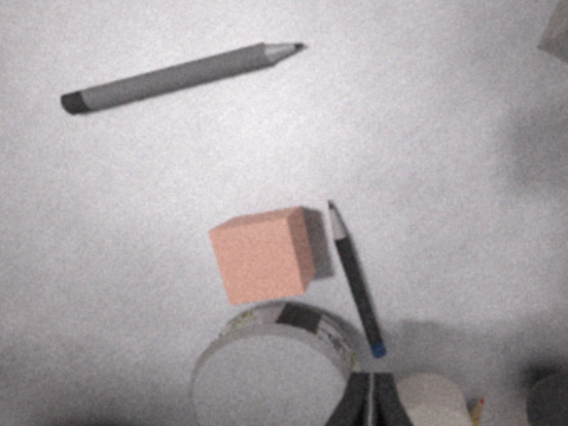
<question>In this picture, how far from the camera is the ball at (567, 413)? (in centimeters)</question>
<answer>17.0 centimeters</answer>
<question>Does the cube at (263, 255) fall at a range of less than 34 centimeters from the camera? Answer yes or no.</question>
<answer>yes</answer>
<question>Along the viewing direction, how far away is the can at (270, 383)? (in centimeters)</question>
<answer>20.0 centimeters</answer>
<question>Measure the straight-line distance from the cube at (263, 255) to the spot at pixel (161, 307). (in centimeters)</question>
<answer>8.5 centimeters</answer>
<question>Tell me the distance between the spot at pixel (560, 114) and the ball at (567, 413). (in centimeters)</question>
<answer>14.2 centimeters</answer>
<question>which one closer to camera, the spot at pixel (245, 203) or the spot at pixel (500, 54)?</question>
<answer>the spot at pixel (500, 54)</answer>
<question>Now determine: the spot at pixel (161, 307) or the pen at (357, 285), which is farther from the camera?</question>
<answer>the spot at pixel (161, 307)</answer>
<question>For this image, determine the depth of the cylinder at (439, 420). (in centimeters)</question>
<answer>18.9 centimeters</answer>
